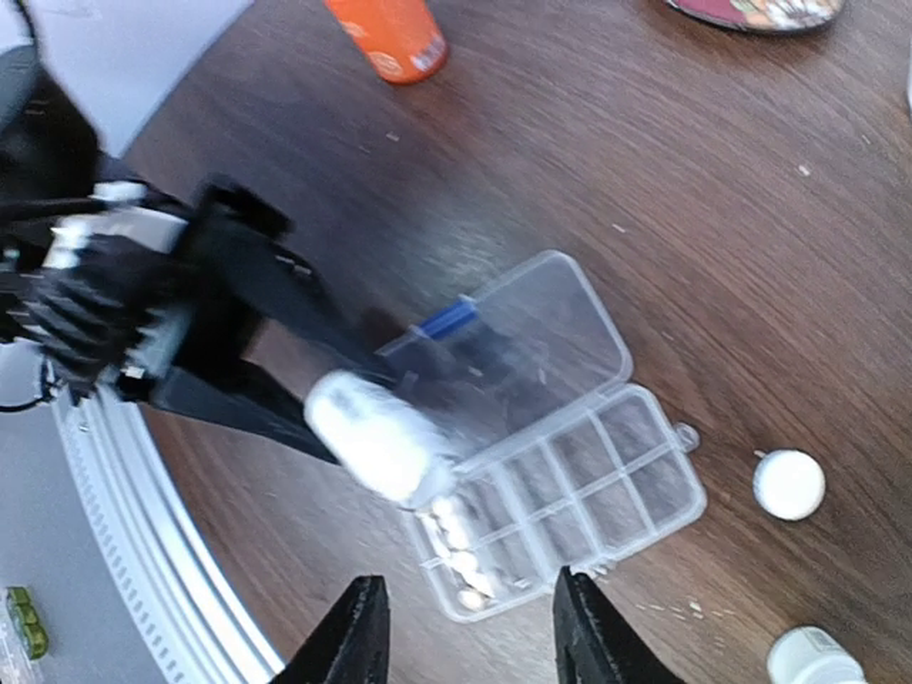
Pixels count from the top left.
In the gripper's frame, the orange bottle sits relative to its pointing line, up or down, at 6.2 inches up.
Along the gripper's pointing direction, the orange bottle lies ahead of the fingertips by 10.2 inches.
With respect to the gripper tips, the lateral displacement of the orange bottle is 1.8 inches left.
